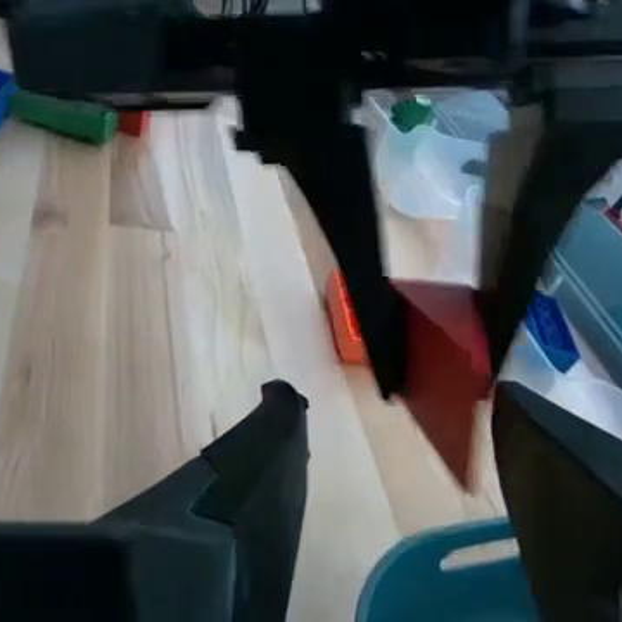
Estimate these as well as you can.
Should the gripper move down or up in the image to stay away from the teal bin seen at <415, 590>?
up

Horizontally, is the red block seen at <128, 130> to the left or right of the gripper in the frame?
left

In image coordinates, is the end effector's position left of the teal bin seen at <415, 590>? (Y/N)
Y

